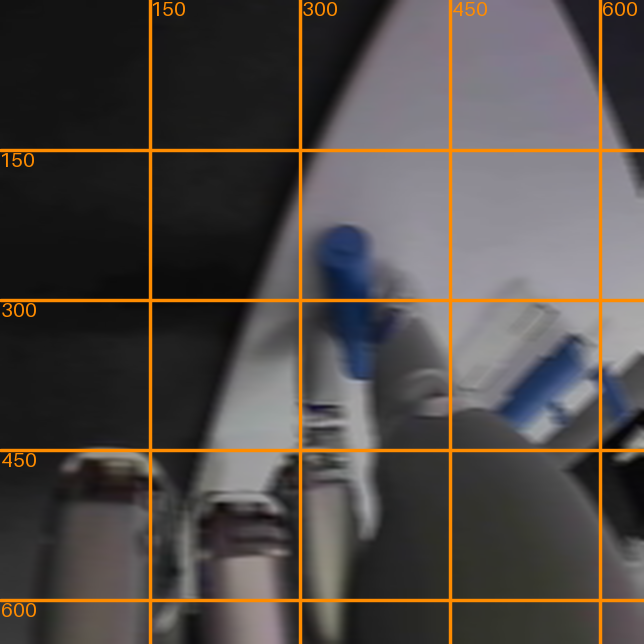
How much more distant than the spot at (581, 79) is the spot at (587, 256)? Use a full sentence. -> In this image, the spot at (587, 256) is behind the spot at (581, 79) by roughly 0.062 m.
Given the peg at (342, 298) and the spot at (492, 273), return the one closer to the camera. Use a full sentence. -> Comparing the peg at (342, 298) and the spot at (492, 273), the smaller distance from the camera belongs to the peg at (342, 298).
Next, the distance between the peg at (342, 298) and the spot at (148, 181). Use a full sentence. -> A string stretched from the peg at (342, 298) to the spot at (148, 181) would measure 0.060 m.
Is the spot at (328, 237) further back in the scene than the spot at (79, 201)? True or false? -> True
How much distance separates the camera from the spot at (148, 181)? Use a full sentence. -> The distance between the lens and the spot at (148, 181) is 0.091 m.
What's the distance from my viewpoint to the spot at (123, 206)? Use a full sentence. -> From the lens, the spot at (123, 206) is about 0.092 m away.
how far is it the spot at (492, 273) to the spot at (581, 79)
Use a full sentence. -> In the real scene, the spot at (492, 273) and the spot at (581, 79) are separated by 0.072 m, point to point.
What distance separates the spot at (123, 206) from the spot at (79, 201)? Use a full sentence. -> As the crow flies, the spot at (123, 206) to the spot at (79, 201) is 0.012 m.
